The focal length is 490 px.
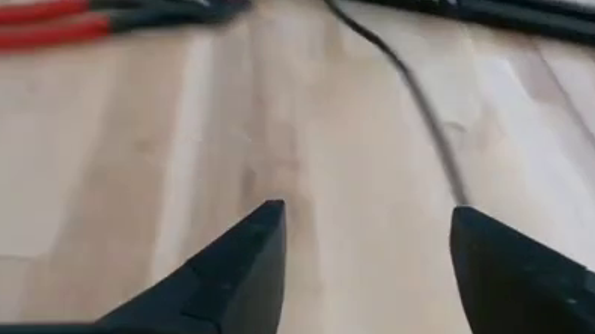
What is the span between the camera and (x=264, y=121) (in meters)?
0.34

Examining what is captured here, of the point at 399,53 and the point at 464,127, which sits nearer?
the point at 464,127

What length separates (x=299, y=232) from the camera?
28.2cm

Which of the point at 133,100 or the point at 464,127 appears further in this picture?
the point at 464,127

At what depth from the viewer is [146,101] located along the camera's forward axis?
12.78 inches

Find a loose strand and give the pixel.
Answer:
[422, 110]

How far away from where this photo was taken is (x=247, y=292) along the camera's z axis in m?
0.07

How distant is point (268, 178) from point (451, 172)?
13.4 cm

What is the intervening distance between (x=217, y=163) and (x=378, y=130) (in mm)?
124

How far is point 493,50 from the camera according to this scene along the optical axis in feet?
1.58

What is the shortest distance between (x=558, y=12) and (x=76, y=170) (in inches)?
21.63

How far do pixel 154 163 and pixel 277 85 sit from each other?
0.12m

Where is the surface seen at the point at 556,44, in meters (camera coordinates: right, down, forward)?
(0.293, -0.139, 0.526)

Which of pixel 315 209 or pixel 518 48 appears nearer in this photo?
pixel 315 209

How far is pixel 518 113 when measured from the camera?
415mm

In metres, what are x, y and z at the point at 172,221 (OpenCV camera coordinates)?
(-0.067, 0.029, 0.269)

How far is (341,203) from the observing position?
302 mm

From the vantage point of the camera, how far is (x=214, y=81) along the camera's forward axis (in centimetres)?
35.3
